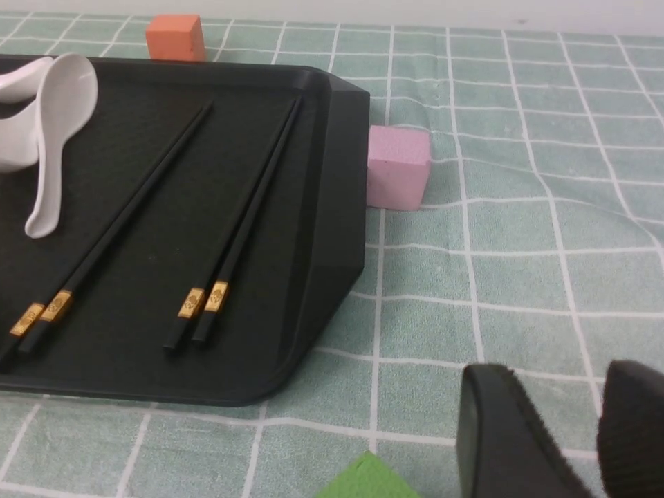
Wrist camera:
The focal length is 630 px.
Q: Can you estimate how far the surface at 283,131 is from the surface at 423,212? In cm, please. Leave out the unit.
A: 12.2
Q: So which is further, the surface at 283,131 or the surface at 605,336?
A: surface at 283,131
Q: Where along the depth axis is the surface at 409,398, counting from the camera? In cm, please. Leave out the unit.
A: 28.2
Q: Along the viewing direction, how far away is the surface at 423,212? In cm, please. Leave out the unit.
A: 38.9
